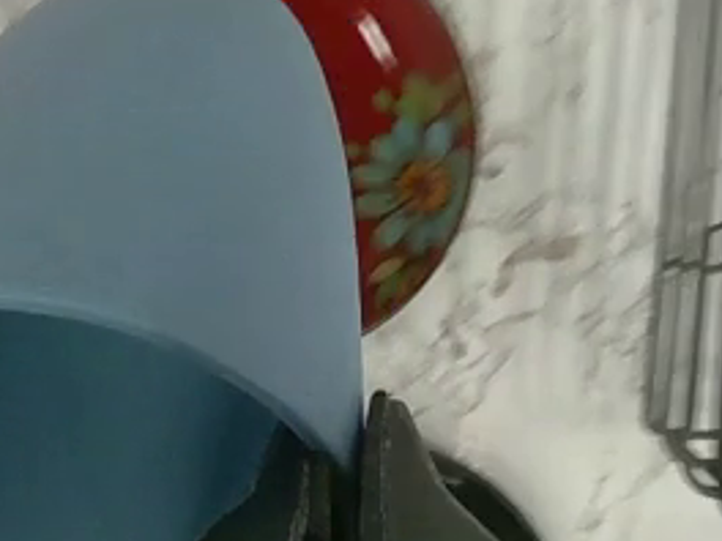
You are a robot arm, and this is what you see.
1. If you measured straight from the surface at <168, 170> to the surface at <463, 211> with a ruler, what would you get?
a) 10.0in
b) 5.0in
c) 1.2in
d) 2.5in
a)
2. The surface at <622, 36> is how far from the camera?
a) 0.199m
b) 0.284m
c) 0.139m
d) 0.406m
d)
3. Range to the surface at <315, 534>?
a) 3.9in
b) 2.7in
a)
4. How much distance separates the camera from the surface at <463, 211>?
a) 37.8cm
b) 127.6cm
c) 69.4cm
a)
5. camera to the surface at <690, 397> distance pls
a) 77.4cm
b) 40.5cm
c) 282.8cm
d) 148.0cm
b)
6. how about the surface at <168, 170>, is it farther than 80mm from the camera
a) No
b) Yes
b)
